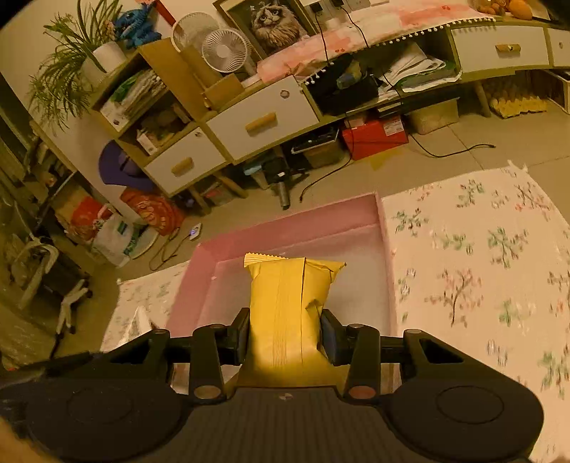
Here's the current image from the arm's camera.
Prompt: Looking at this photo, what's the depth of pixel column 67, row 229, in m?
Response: Its depth is about 1.336m.

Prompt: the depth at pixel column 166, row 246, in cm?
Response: 129.9cm.

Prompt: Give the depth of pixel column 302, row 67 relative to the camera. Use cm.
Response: 66.9cm.

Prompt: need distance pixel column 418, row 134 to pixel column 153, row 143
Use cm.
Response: Just about 105.5cm.

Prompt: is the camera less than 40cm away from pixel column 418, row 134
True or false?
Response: false

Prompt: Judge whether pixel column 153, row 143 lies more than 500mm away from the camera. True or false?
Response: true

